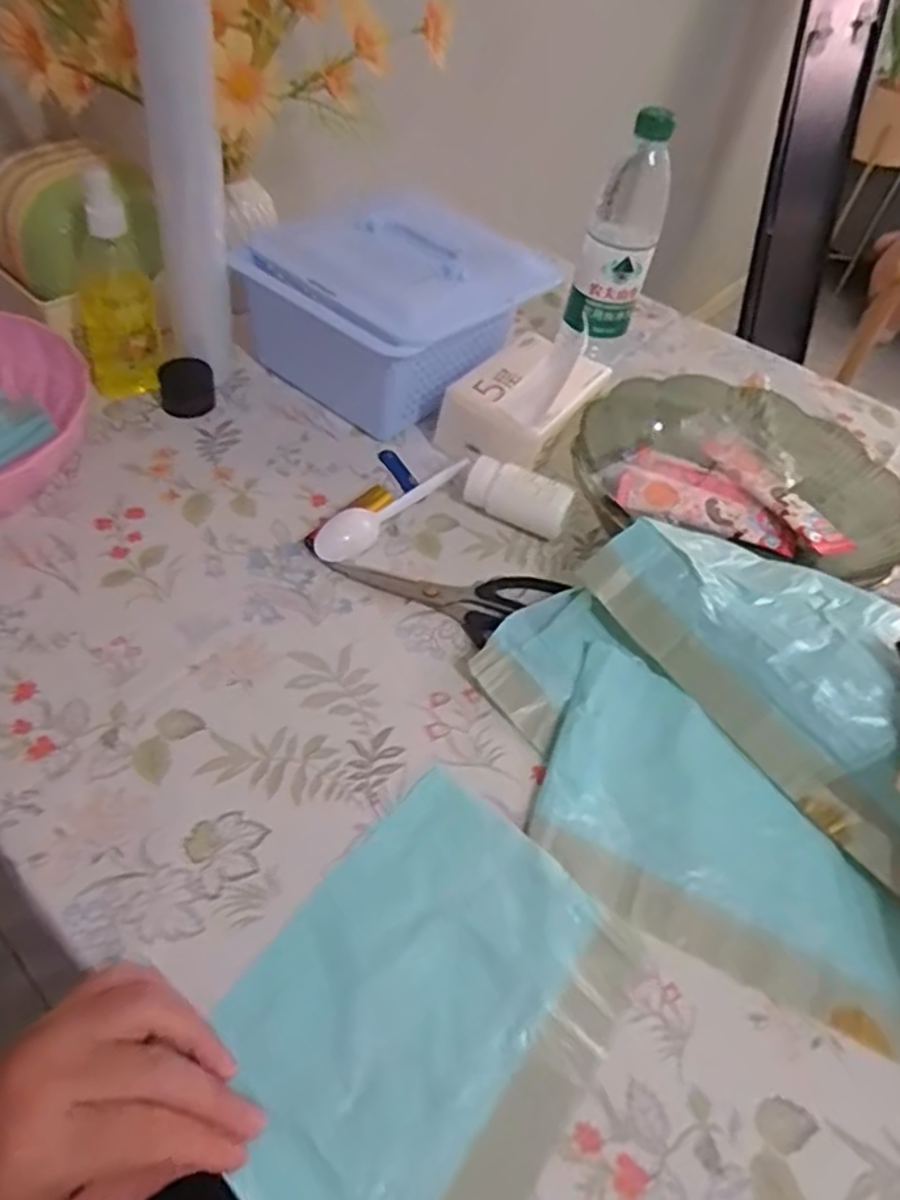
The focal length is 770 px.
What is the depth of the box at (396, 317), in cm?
67.3
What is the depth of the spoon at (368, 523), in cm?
58.8
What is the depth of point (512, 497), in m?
0.564
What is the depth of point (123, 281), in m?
0.594
